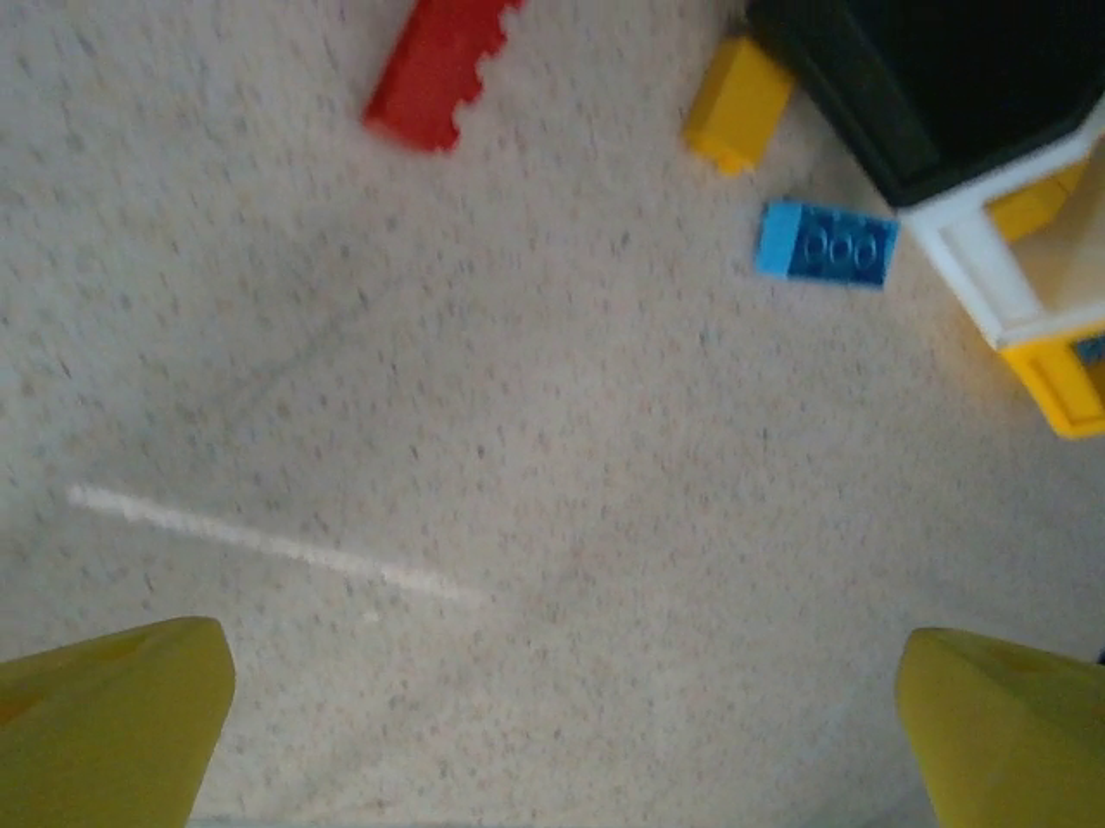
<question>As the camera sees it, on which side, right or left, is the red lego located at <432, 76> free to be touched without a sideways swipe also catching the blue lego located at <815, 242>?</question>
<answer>Left</answer>
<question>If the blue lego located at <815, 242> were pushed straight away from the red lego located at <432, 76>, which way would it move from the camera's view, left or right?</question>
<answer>Right</answer>
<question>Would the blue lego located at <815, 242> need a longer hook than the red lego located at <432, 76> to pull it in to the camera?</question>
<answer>Yes</answer>
